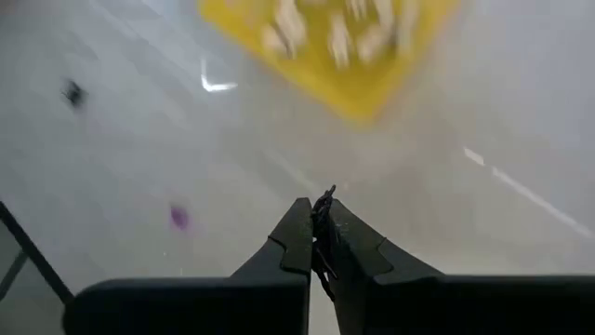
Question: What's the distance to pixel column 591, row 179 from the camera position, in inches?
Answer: about 7.2 inches

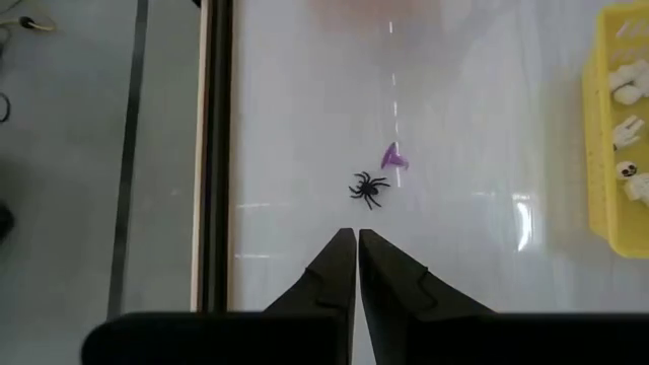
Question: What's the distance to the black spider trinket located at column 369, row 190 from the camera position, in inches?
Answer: about 11.1 inches

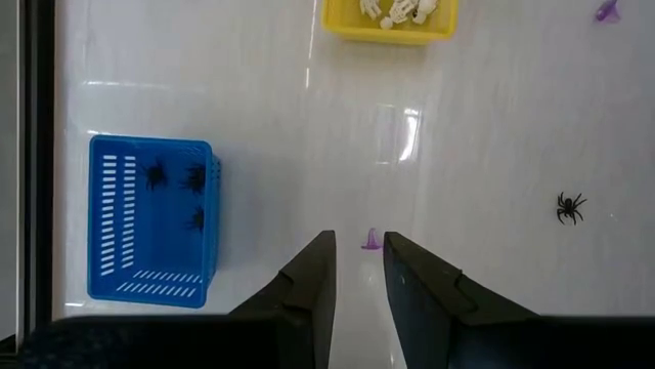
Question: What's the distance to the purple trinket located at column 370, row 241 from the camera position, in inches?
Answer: about 13.6 inches

